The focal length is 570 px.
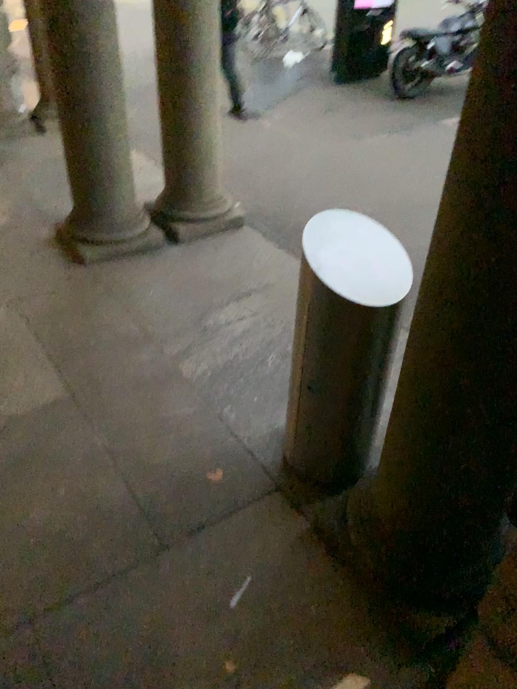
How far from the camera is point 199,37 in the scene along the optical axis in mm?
3529

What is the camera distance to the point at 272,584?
197 centimetres

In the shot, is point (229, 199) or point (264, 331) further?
point (229, 199)

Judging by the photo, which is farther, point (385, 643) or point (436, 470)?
point (385, 643)

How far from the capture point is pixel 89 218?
3791mm

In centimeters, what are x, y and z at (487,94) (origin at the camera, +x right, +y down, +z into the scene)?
(44, -47, 109)

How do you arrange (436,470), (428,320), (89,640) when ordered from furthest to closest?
(89,640) > (436,470) > (428,320)

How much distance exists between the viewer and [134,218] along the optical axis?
3.90 m

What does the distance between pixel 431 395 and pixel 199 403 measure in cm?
140

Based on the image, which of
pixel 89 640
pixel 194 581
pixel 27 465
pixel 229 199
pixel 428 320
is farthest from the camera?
pixel 229 199

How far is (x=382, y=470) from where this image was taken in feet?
6.20

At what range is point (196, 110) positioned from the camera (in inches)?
149

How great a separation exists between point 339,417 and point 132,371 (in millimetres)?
1218

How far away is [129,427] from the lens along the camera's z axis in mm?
2564

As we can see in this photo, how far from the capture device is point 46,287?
138 inches

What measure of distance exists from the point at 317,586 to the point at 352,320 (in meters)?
0.93

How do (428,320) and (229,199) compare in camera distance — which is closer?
(428,320)

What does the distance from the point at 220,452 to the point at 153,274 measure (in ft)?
5.27

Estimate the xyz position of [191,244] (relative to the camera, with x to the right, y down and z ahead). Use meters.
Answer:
(-0.47, -0.66, 4.06)

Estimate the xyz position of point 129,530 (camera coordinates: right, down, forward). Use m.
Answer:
(-0.48, 0.72, 2.13)

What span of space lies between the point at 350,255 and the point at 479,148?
2.49ft

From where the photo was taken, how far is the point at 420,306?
4.98ft

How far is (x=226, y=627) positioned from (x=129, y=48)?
3101 mm
